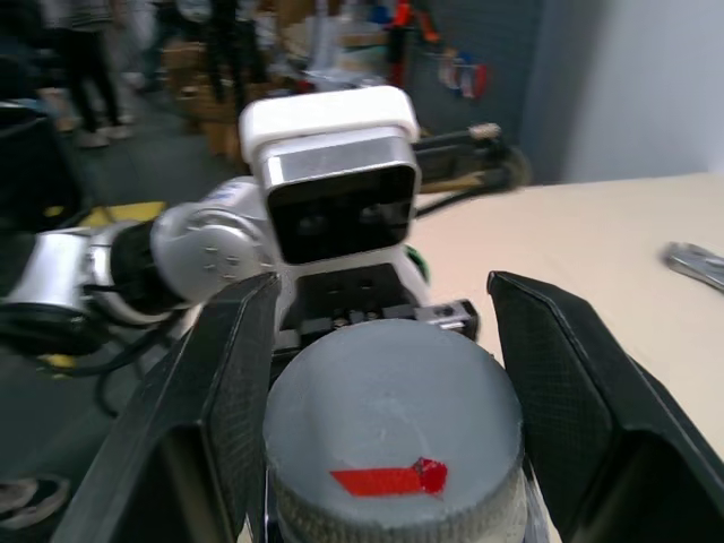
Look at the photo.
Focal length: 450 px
| distance camera to the lid at (395, 436) (mm) | 77 |
| the spot at (249, 222) distance to camera (mm) | 226 |
| the spot at (317, 278) depth (from camera) (mm) | 155 |
